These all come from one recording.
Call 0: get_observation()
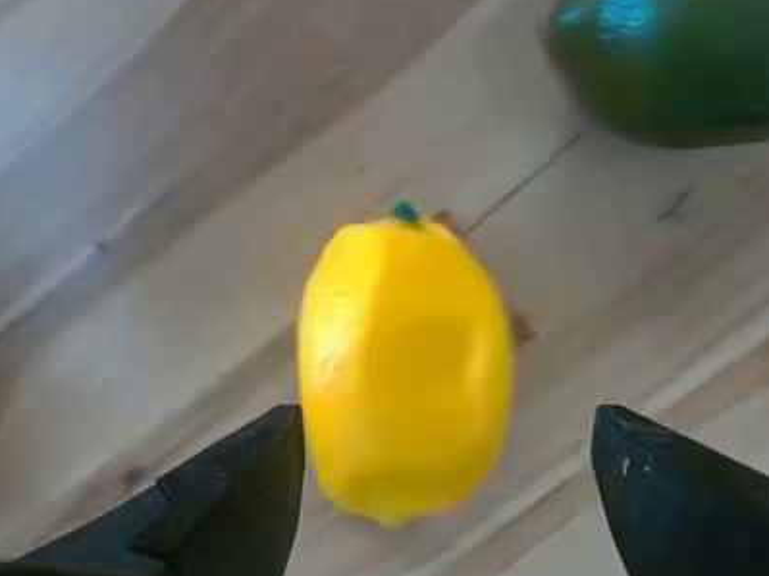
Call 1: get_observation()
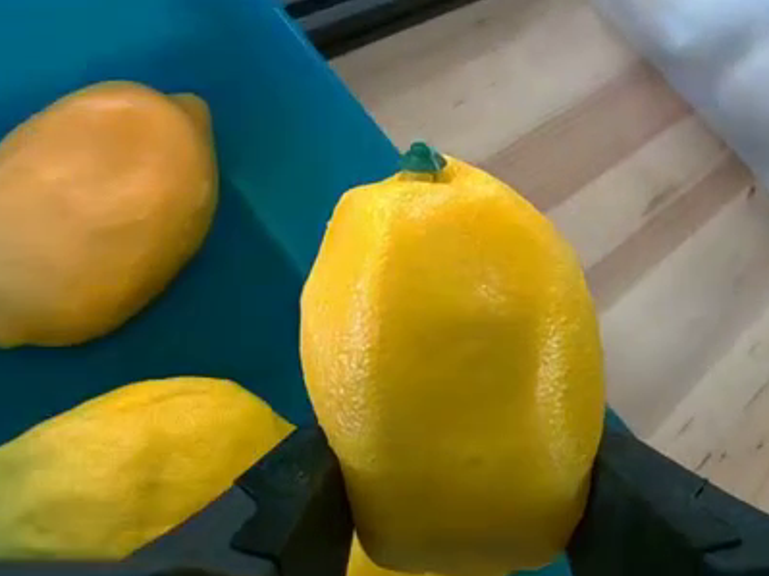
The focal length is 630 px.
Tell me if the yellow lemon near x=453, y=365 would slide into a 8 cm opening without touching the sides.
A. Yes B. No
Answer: A.
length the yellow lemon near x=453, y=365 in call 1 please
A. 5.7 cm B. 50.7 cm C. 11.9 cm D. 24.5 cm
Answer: A.
